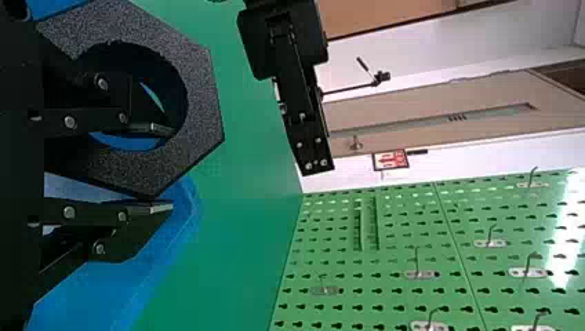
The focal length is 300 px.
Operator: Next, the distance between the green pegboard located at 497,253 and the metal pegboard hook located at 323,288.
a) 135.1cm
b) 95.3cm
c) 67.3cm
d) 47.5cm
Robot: d) 47.5cm
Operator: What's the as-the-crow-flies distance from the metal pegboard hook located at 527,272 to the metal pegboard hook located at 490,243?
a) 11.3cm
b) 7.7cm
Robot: a) 11.3cm
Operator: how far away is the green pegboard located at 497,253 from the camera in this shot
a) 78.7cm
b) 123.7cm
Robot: a) 78.7cm
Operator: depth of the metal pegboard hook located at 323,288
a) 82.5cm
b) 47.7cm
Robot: a) 82.5cm
